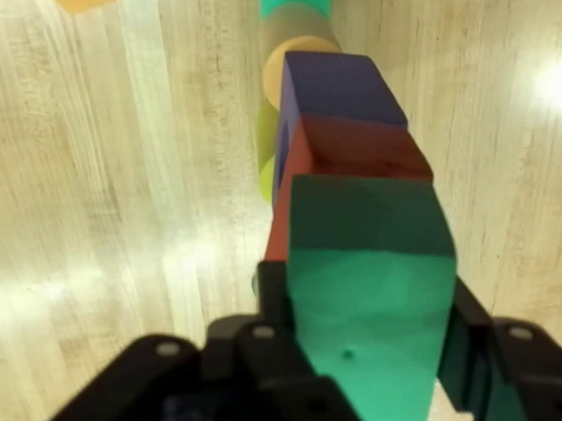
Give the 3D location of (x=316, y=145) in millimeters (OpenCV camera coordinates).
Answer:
(10, -19, 186)

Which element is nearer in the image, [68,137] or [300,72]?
[300,72]

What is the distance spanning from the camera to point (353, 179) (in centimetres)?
16.7

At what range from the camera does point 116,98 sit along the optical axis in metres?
0.44

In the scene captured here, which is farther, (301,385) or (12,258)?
(12,258)

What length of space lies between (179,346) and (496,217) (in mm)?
430

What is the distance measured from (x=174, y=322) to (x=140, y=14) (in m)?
0.26

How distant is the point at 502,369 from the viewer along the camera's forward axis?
120mm

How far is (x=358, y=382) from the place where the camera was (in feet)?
0.51

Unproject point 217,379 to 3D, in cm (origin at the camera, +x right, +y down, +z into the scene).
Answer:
(-1.2, 3.2, 11.6)

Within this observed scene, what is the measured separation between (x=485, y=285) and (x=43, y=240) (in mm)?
367

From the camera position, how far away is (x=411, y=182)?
0.548 ft

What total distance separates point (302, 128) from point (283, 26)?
0.393 ft

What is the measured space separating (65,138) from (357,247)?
35.7 centimetres

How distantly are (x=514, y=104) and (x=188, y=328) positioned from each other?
0.32 meters

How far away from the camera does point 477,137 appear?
1.536 ft

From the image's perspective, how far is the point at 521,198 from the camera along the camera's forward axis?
496 millimetres

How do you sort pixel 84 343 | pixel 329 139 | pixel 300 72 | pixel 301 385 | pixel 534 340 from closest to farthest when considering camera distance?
pixel 301 385 → pixel 534 340 → pixel 329 139 → pixel 300 72 → pixel 84 343

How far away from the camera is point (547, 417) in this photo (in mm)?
95

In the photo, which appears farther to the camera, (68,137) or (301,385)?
(68,137)

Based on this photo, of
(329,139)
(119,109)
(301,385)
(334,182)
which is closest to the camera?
(301,385)

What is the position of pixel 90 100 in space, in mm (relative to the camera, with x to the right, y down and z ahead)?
(-135, -78, 437)

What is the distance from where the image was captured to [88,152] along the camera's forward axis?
0.46 meters
